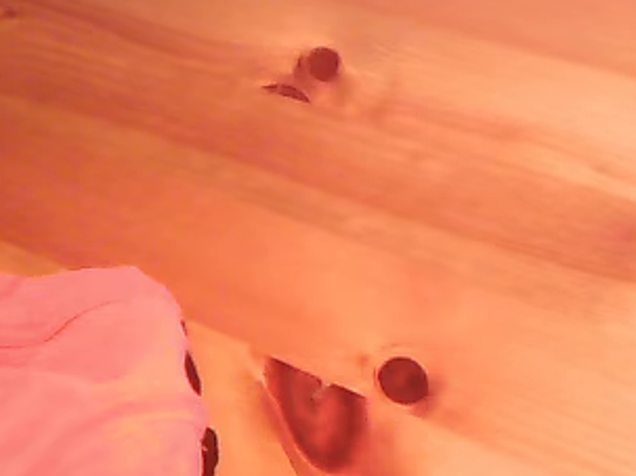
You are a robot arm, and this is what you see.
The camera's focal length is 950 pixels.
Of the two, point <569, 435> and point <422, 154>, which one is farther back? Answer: Point <422, 154>
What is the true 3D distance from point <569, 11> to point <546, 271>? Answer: 112 mm
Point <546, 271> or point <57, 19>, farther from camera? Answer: Point <57, 19>
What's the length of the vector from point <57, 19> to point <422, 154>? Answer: 162 mm
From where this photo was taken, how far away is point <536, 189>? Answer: 311 mm
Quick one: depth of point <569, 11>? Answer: 356 mm
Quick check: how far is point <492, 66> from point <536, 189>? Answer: 56 mm
